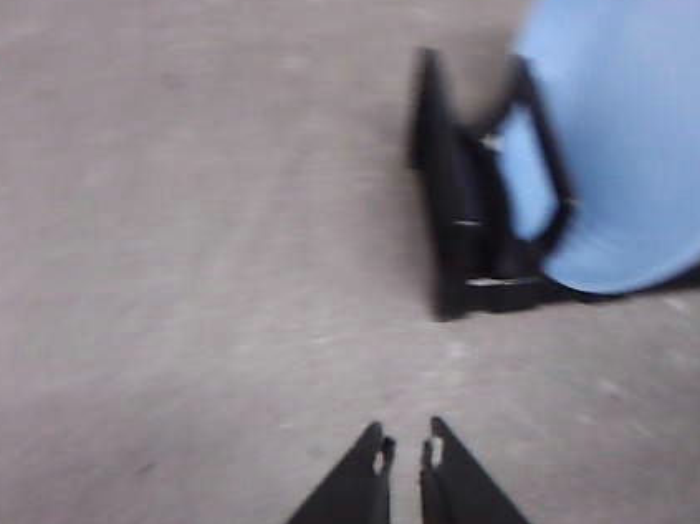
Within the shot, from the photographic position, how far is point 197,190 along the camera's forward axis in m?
0.436

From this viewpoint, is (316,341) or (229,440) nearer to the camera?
(229,440)

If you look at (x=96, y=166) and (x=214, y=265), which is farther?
(x=96, y=166)

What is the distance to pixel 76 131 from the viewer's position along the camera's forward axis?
1.518ft

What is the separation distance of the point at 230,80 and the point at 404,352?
0.225m

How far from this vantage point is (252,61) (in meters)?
0.501

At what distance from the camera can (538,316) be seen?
0.388 metres

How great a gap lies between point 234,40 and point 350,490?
1.501 feet

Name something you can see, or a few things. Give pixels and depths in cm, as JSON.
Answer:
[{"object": "blue plate", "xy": [677, 68], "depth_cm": 34.6}]

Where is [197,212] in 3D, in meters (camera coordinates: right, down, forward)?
(-0.084, -0.028, 0.427)

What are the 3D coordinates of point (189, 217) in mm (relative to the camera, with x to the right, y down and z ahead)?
(-88, -25, 425)

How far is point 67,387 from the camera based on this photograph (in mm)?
365

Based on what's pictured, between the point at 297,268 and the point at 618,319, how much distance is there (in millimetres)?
173

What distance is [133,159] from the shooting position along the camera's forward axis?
449 millimetres

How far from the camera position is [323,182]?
0.441 meters

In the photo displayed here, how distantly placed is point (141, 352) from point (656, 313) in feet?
0.868

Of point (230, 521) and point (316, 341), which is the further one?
point (316, 341)

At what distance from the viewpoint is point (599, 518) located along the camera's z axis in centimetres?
32.7
